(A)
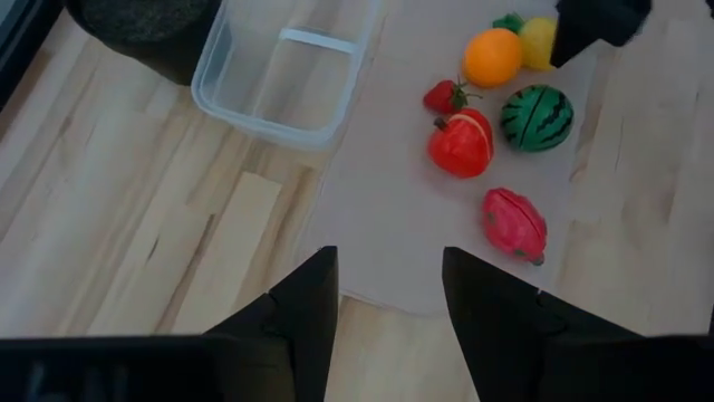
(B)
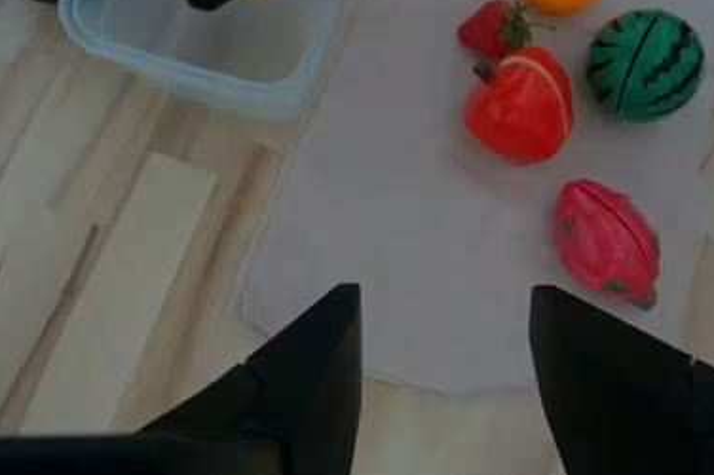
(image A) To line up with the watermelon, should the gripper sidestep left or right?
right
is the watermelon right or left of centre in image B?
right
